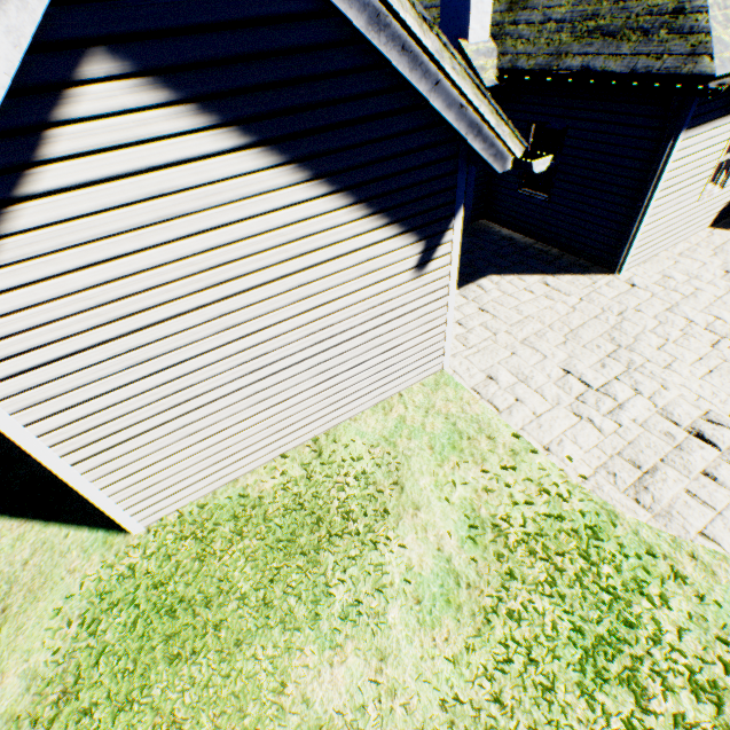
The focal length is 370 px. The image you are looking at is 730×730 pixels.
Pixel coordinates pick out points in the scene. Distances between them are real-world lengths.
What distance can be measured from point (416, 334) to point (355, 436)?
1.79 m

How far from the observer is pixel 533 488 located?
471 centimetres

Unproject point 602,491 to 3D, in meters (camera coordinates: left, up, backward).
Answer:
(-2.97, -1.58, -4.60)

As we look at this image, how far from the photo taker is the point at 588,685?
131 inches

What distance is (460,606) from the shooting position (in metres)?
3.86

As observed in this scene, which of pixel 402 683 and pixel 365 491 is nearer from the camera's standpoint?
pixel 402 683

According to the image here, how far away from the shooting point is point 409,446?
534 cm

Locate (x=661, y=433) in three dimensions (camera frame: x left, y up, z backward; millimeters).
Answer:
(-4126, -954, -5106)

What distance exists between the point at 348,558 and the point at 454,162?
4.71 m

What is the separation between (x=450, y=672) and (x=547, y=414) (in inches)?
139

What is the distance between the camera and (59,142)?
2.42 metres

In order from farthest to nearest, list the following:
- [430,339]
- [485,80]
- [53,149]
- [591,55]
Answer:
1. [485,80]
2. [591,55]
3. [430,339]
4. [53,149]

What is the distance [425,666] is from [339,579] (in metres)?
1.15

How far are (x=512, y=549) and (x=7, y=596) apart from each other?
19.5 feet

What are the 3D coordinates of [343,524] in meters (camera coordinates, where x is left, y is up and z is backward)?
(0.27, -1.99, -4.58)

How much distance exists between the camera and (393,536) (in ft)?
14.4

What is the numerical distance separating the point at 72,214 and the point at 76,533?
431 cm

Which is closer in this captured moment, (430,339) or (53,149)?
(53,149)

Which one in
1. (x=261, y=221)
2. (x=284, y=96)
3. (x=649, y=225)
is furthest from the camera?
(x=649, y=225)

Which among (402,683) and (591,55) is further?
(591,55)

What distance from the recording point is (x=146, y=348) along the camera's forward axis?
349 centimetres

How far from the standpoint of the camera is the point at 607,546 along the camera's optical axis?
4.15m

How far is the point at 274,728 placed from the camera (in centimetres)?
332
